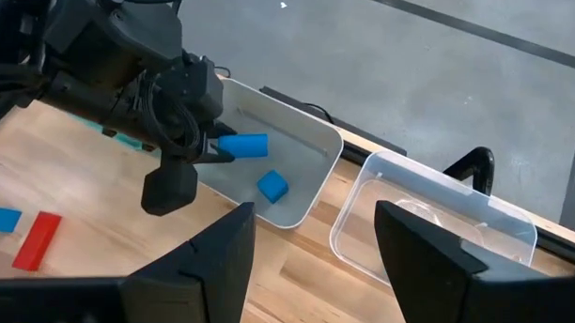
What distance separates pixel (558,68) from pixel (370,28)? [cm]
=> 94.7 centimetres.
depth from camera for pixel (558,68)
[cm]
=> 148.6 centimetres.
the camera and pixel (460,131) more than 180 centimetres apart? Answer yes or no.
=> No.
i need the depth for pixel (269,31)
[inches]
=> 66.6 inches.
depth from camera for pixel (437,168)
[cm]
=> 133.3 centimetres.
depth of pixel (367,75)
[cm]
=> 154.0 centimetres.
